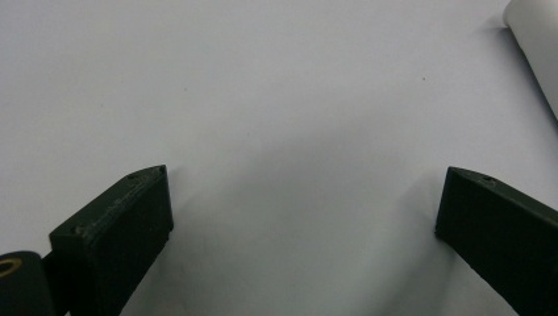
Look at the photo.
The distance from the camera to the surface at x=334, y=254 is 9.6 centimeters.
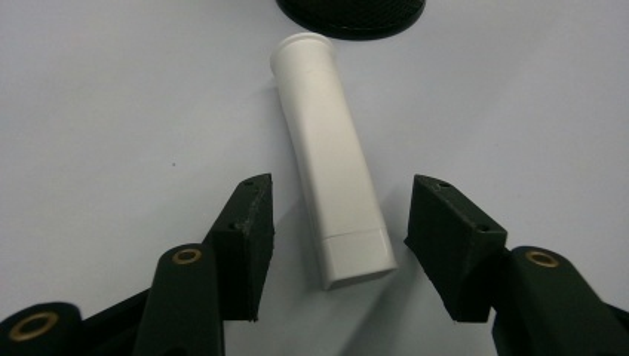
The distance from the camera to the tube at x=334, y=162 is 10.6 centimeters.
